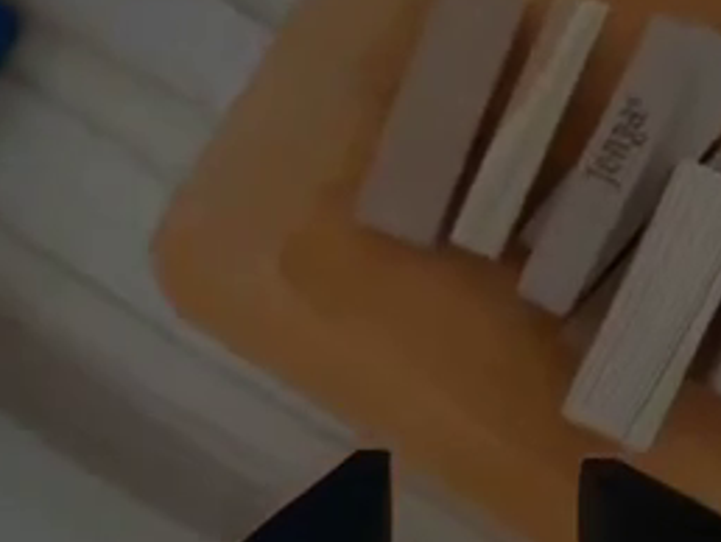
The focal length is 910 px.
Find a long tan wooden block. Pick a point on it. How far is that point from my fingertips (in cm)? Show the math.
Where the fingertips would meet: at (496, 488), depth ≈ 10.9 cm
Long tan wooden block: at (476, 9), depth ≈ 24.9 cm
Forward = object depth − fingertip depth = 24.9 − 10.9 = 14.0 cm
Right of the fingertips ≈ 0.8 cm
Down from the fingertips ≈ -10.8 cm
Distance = √(forward² + right² + down²) = √(14.0² + 0.8² + (-10.8)²) = 17.7 cm
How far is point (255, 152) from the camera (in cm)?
27.2
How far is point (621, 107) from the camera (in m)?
0.220
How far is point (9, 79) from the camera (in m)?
0.281
